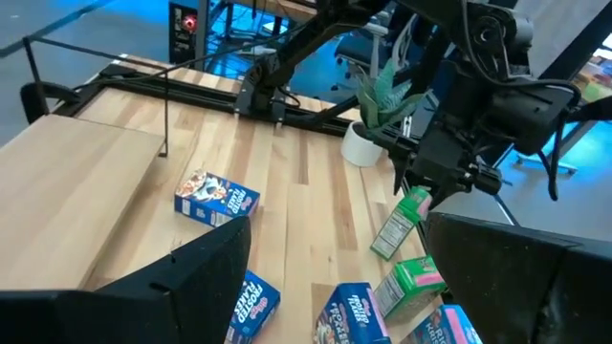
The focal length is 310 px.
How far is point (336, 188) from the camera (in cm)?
67.4
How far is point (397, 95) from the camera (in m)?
0.677
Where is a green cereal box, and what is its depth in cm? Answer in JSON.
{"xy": [408, 213], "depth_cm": 49.7}
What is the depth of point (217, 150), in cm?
66.4
